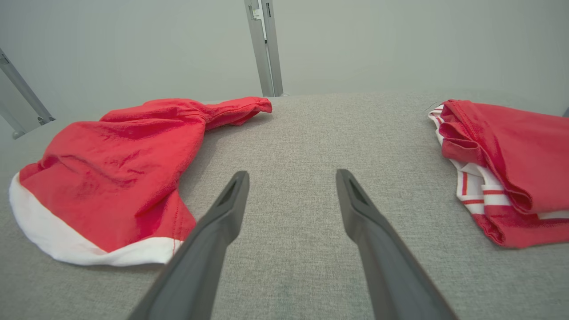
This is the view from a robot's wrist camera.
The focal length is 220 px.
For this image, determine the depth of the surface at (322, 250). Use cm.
I'd estimate 17.1 cm.
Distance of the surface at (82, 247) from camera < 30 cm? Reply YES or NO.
YES
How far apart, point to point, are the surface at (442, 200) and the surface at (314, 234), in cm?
I'd say 11.7 cm.
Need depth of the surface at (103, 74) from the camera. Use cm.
Roughly 78.1 cm.
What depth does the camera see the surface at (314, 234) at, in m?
Somewhere near 0.182 m.
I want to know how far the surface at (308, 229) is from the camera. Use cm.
Approximately 18.5 cm.
